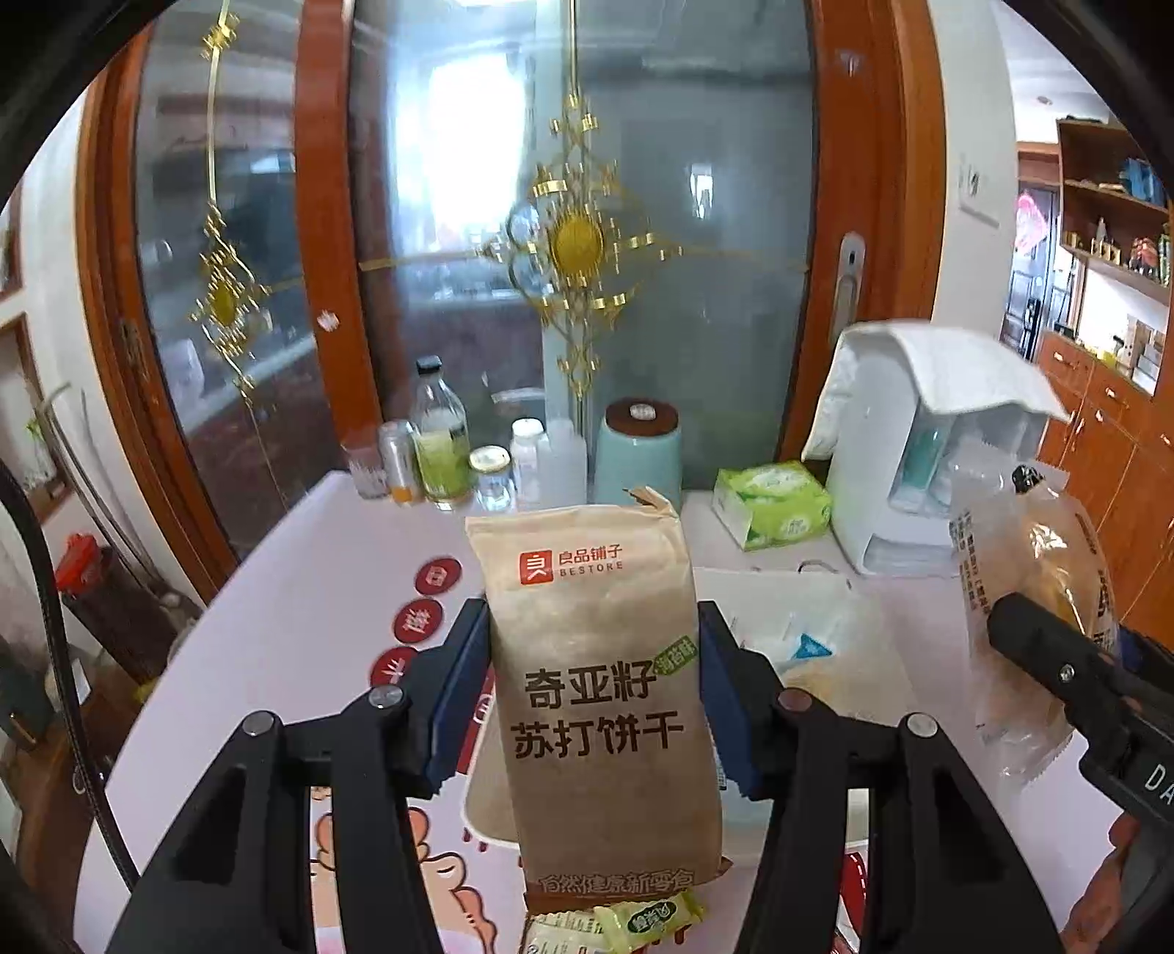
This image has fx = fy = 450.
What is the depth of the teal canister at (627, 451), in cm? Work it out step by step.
Actual span ≈ 10.0 cm
Edges: (596, 450), (680, 454)
Span in the image = sqrt((680 - 596)^2 + (454 - 450)^2) = 84 px
Distance = focal length * actual span / span in the image = 450 * 10.0 / 84 = 53.6 cm
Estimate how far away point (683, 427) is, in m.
0.626
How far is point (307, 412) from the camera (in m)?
0.698
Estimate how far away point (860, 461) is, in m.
0.449
